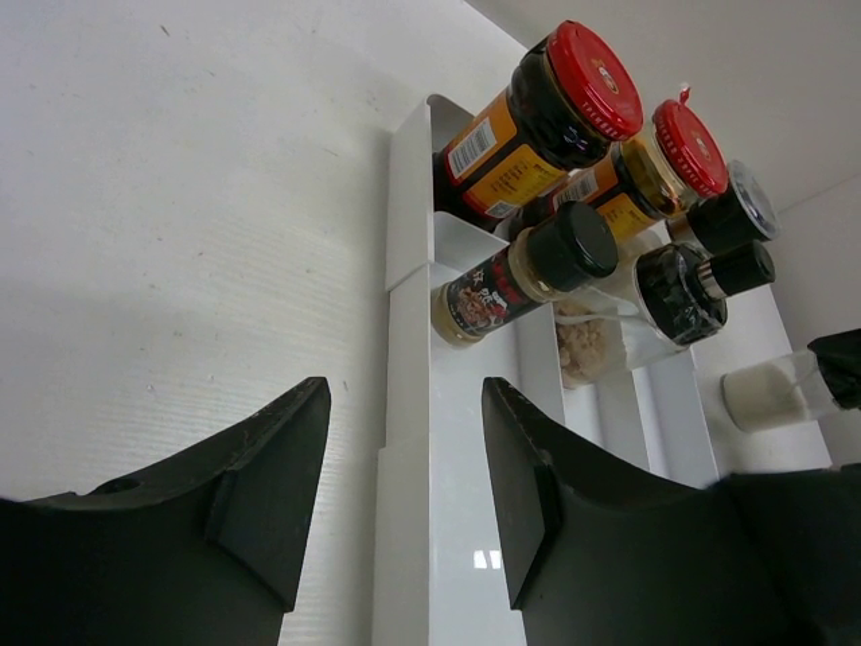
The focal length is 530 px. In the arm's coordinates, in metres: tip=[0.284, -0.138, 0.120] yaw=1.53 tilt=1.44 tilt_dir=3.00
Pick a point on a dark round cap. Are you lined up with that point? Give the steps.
Dark round cap: pixel (572, 252)
Where the gripper would land if it went straight down: (258, 469)
Offset right in the picture ~ 0.088 m
Offset up in the picture ~ 0.089 m
Picture right, in the arm's axes = (cos(yaw), sin(yaw)) = (cos(1.53), sin(1.53)) = (0.041, 0.999)
Picture up, in the arm's axes = (-sin(yaw), cos(yaw)) = (-0.999, 0.041)
Move = offset right * picture right + offset up * picture up = 0.088 * (0.041, 0.999) + 0.089 * (-0.999, 0.041) = (-0.085, 0.092) m
Goal = tip + move = (0.284, -0.138) + (-0.085, 0.092) = (0.199, -0.046) m
Length of the move = sqrt((-0.085)**2 + 0.092**2) = 0.125 m
Lined up (within 0.02 m)? 0.125 >= 0.02, so no
